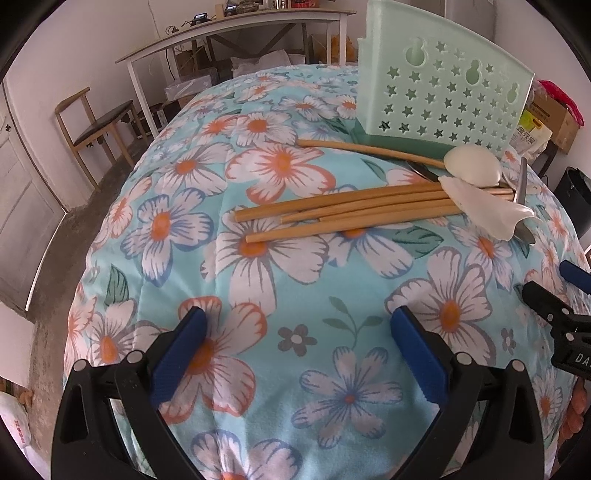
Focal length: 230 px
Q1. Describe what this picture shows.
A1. A gripper with dark blue pads reaches over a surface covered in flowered cloth, where chopsticks and other utensils lie beside a pale green basket, with a chair and a cluttered table in the background.

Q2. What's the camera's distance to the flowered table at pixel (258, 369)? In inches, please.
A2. about 3.5 inches

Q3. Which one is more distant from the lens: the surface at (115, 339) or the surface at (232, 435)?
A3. the surface at (115, 339)

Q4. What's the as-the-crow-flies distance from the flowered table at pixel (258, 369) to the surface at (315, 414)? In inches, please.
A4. about 1.3 inches

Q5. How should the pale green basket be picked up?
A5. Grip it by its rim.

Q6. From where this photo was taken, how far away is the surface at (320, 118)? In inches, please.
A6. about 8.1 inches

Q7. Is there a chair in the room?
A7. Yes, by the wall.

